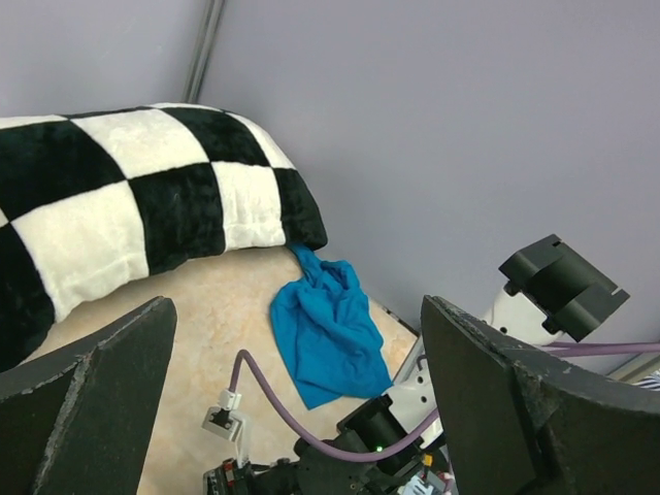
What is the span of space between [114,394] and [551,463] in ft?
0.28

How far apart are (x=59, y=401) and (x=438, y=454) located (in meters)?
0.75

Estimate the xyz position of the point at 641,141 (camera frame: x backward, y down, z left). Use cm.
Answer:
(-66.6, -15.2, -44.5)

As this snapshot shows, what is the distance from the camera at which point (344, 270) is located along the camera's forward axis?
2.822 feet

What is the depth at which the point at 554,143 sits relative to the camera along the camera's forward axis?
0.72 metres

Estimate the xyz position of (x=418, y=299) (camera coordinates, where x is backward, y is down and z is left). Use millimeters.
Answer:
(-957, 110, -184)

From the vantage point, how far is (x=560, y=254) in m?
0.45

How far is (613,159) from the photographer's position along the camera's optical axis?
2.268 ft

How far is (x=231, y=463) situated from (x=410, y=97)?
64.5cm

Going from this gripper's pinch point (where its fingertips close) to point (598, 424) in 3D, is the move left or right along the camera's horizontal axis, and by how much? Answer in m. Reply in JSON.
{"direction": "right", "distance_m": 0.049}

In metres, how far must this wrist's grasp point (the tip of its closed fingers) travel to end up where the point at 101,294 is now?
0.52

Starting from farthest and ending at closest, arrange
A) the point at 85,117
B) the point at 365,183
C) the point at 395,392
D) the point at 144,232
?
the point at 365,183 → the point at 85,117 → the point at 144,232 → the point at 395,392

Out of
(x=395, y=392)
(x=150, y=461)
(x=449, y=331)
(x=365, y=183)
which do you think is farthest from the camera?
(x=365, y=183)

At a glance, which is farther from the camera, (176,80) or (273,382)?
(176,80)

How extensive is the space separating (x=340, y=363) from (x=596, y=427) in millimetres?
704

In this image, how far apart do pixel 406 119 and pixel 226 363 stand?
20.68 inches

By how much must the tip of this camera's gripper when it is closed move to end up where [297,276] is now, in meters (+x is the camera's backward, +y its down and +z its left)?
(-0.731, 0.039, 0.055)

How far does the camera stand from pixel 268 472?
448mm

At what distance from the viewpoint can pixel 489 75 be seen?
72.5 centimetres

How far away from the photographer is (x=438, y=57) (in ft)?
2.46

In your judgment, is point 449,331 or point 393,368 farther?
point 393,368

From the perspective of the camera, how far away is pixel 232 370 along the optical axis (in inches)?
26.38

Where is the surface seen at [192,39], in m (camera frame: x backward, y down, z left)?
(-0.915, -0.438, 0.291)

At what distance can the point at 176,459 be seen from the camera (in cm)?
54.5

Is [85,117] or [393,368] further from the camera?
[393,368]

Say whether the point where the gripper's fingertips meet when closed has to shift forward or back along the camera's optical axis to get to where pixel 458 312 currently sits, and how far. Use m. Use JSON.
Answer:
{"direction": "back", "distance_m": 0.023}

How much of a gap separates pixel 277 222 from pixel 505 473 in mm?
745
